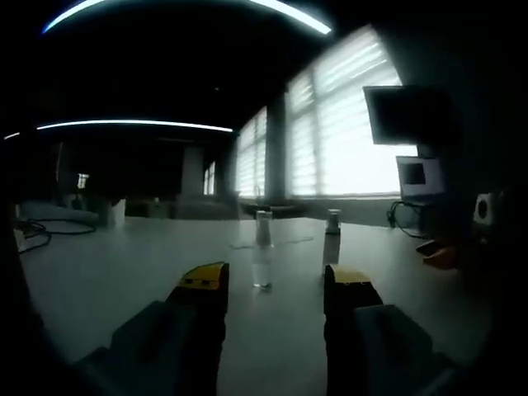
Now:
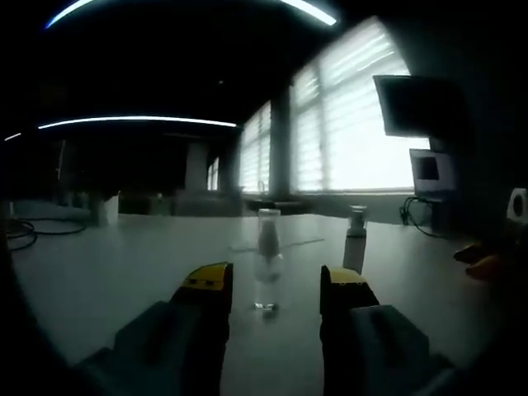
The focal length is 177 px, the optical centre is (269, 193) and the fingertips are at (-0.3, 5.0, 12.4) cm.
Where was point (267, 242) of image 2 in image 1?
[263, 238]
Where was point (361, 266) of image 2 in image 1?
[340, 259]
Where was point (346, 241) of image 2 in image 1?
[325, 238]
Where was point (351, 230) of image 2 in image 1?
[328, 228]
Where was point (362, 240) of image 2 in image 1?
[337, 237]
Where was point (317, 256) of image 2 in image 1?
[307, 253]
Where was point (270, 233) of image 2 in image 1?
[265, 230]
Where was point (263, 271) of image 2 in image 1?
[261, 264]
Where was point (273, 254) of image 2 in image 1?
[270, 246]
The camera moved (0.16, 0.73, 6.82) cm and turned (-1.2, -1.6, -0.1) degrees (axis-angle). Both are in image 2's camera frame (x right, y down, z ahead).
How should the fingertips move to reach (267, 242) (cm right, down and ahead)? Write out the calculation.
Match in image 1: (263, 238)
Lens distortion: small
With the camera's turn undone = (263, 238) rotated by (1.2, 1.6, 0.1) degrees = (268, 234)
Disparity in y = 234 − 242 = -8 px, too small to triangulate
Depth by eye ≈ 17.5 cm
Right of the camera ≈ -0.2 cm
Down from the camera ≈ 5.0 cm
Offset = (right, down, depth) − fingertips = (-0.2, 5.0, 17.5) − (-0.3, 5.0, 12.4) = (0.1, 0.0, 5.1) cm
Is that point where the fingertips would close? no
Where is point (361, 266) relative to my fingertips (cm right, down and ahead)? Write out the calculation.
Match in image 1: (340, 259)
Lens distortion: too large to triangulate
Depth by eye ≈ 21.0 cm
Right of the camera ≈ 13.0 cm
Down from the camera ≈ 10.3 cm
Offset = (right, down, depth) − fingertips = (13.0, 10.3, 21.0) − (-0.3, 5.0, 12.4) = (13.3, 5.3, 8.6) cm
Is that point where the fingertips would close? no
